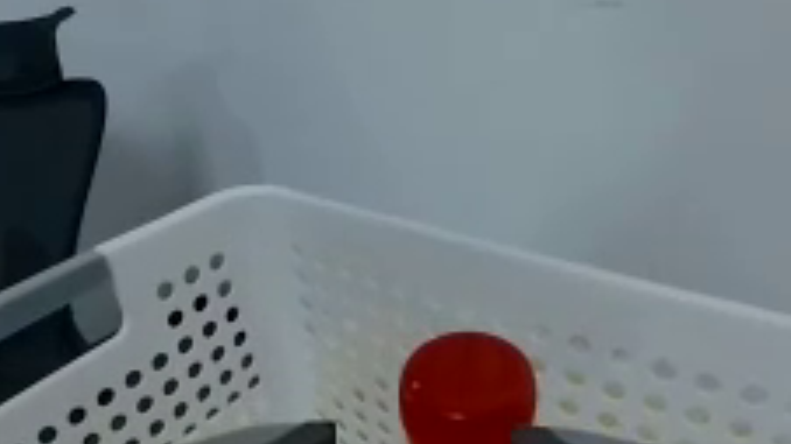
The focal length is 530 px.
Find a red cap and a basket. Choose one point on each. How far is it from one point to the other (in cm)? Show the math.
Red cap: pixel (470, 389), depth: about 11.7 cm
Basket: pixel (260, 302), depth: about 27.3 cm
Gap in the image plane: about 10.3 cm
Depth gap = 27.3 - 11.7 = 15.6 cm
Distance = sqrt(gap in the image plane^2 + depth gap^2) = sqrt(10.3^2 + 15.6^2) = 18.7 cm
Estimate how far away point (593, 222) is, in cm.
72.0
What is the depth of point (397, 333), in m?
0.242
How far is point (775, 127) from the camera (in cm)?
54.1
